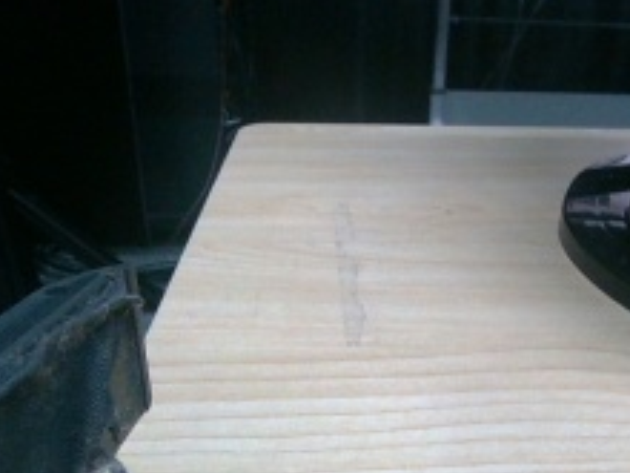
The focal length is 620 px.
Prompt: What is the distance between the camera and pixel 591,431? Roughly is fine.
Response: 19 cm

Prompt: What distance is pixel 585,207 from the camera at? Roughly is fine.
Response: 33 cm

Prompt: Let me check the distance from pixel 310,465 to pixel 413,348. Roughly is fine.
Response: 7 cm

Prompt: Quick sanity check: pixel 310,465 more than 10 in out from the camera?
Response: No

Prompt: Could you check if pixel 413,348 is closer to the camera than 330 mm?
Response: Yes

